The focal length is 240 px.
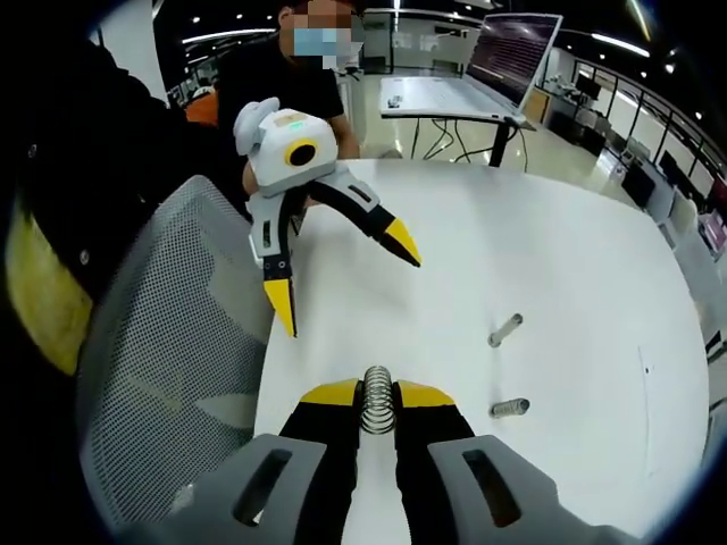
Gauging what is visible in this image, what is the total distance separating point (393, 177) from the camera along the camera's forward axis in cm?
42.3

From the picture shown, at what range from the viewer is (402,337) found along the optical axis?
0.825ft

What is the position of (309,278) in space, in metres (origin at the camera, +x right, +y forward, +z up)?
(-0.080, 0.299, -0.001)

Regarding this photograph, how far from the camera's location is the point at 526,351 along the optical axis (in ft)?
0.756

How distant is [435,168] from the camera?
0.442 meters

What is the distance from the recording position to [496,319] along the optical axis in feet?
0.841

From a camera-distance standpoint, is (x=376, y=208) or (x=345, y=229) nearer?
(x=376, y=208)

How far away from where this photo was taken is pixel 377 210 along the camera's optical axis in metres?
0.222

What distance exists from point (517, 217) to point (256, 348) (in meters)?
0.449

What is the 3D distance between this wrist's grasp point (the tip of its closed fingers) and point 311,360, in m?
0.135

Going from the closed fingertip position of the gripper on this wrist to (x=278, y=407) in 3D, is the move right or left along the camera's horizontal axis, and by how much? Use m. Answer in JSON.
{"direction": "left", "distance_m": 0.101}

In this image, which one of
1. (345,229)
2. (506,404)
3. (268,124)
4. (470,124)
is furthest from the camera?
(470,124)

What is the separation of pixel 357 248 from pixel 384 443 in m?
0.241

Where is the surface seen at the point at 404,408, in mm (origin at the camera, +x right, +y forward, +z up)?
(12, 82, -50)

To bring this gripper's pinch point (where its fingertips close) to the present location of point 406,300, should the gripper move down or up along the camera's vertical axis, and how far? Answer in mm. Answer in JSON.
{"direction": "up", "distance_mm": 36}

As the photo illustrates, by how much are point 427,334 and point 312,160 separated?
8.12 inches

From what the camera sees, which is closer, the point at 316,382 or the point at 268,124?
the point at 268,124

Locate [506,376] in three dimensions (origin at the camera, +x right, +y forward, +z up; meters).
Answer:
(0.145, 0.217, -0.107)

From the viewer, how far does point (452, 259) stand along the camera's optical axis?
308 millimetres

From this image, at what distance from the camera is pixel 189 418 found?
158mm

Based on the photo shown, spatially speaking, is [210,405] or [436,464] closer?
[436,464]

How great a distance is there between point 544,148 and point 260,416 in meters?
3.784

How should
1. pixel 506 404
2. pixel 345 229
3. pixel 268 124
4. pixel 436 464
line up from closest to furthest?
pixel 436 464
pixel 268 124
pixel 506 404
pixel 345 229

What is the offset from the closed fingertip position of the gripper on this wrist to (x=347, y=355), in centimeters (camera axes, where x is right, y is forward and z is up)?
(-3.1, 11.6, -2.0)

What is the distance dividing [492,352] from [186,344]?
0.322 metres

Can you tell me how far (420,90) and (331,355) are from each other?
52.4 cm

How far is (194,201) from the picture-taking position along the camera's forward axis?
0.631 ft
